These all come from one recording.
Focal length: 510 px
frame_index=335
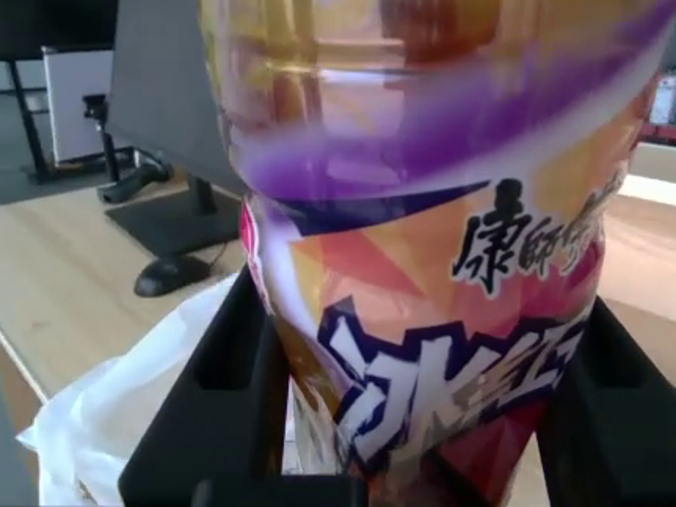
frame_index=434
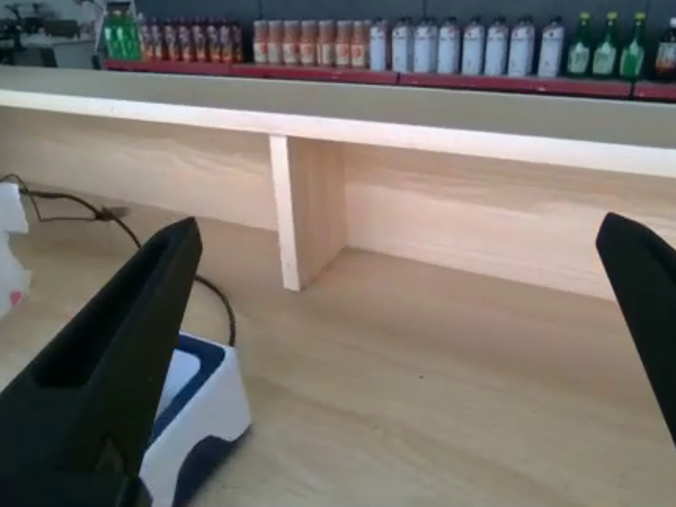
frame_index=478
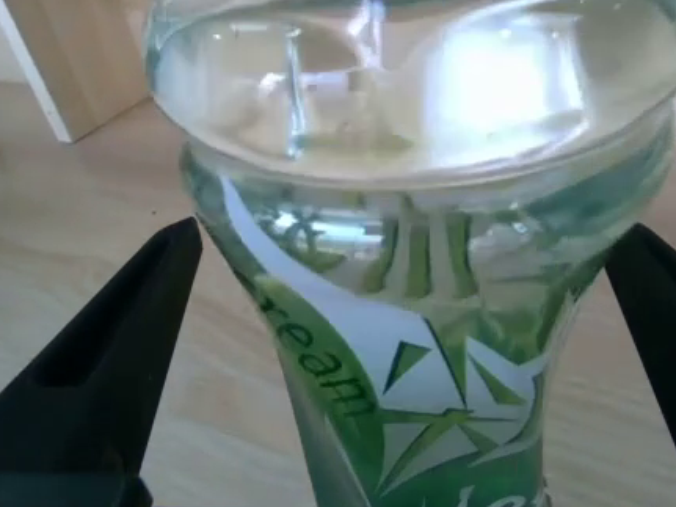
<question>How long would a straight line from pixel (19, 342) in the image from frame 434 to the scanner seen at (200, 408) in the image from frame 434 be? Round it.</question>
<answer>~8 inches</answer>
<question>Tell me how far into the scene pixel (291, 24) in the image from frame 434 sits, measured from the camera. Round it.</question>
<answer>~76 inches</answer>
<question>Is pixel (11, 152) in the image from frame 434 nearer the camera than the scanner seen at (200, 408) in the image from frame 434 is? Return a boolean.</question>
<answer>false</answer>
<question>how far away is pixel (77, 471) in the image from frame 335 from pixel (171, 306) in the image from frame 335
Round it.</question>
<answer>~10 inches</answer>
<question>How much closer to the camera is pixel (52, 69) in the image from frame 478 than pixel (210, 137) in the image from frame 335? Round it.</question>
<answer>5 inches</answer>
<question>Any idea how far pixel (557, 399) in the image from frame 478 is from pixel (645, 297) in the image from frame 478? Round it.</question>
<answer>~4 inches</answer>
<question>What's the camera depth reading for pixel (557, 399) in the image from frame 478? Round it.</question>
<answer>~7 inches</answer>
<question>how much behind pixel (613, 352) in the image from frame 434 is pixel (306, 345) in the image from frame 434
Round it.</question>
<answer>~2 inches</answer>
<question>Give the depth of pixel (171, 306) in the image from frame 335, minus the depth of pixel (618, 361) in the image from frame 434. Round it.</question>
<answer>7 inches</answer>
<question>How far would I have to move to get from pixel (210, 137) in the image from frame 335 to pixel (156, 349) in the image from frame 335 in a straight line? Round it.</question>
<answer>~12 inches</answer>
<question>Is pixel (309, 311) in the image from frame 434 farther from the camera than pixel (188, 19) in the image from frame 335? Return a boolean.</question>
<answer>false</answer>
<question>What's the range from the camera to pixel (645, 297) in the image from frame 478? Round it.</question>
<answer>~4 inches</answer>
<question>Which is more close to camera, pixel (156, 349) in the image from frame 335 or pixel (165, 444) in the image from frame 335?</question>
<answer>pixel (165, 444) in the image from frame 335</answer>
